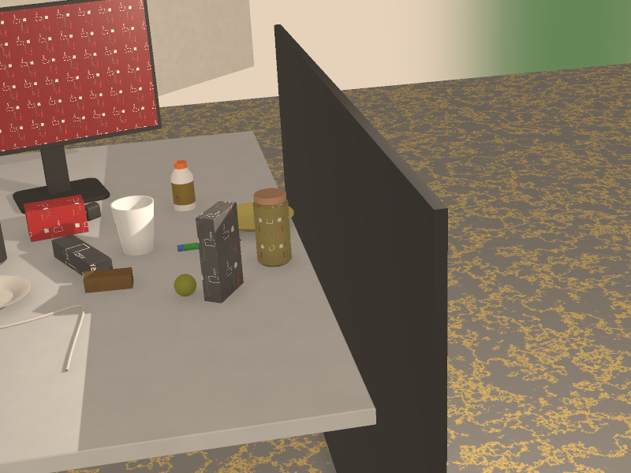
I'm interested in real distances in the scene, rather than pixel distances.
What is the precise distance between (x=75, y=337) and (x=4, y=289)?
28.8 cm

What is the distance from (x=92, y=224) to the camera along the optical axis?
7.050 ft

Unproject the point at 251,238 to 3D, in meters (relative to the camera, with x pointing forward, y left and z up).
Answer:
(2.019, 0.141, -0.004)

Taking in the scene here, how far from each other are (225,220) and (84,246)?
38.3 centimetres

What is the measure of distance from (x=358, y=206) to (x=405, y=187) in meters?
0.383

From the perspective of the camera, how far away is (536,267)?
3.652 metres

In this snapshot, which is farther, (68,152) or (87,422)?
(68,152)

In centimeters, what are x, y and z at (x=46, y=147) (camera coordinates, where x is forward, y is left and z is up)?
(227.7, 66.5, 21.9)

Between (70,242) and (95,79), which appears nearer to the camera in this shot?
(70,242)

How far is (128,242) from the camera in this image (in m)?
1.949

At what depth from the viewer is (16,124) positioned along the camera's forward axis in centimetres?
222.7

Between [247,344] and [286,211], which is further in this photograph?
[286,211]

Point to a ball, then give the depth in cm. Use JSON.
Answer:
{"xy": [184, 284], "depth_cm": 174.2}

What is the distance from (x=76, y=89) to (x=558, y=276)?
207.7cm

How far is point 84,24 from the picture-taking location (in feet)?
7.283

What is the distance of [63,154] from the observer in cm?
231.1

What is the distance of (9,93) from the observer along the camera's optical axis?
2196 millimetres

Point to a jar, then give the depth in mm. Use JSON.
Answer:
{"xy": [272, 227], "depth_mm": 1833}

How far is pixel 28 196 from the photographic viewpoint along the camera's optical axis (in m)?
2.324
